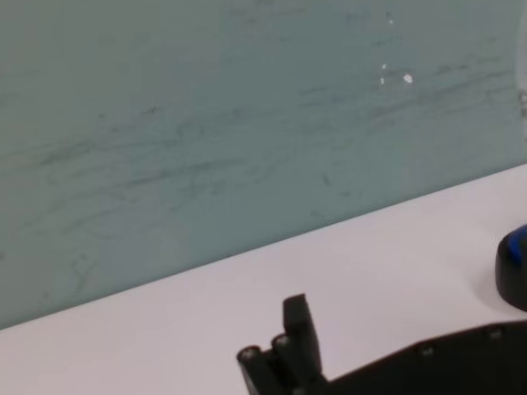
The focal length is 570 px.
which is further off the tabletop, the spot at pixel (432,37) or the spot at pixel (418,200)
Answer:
It's the spot at pixel (432,37).
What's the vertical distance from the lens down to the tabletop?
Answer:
It's 21.2cm up.
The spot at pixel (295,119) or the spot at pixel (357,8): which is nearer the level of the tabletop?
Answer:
The spot at pixel (295,119) is lower.
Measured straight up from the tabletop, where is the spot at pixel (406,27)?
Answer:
Its height is 17.1cm.
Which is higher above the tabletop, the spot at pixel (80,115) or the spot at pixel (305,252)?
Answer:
The spot at pixel (80,115) is higher.
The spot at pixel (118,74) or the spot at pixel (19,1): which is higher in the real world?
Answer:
The spot at pixel (19,1) is higher.
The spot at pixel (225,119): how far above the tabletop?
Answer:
Its height is 13.5cm.
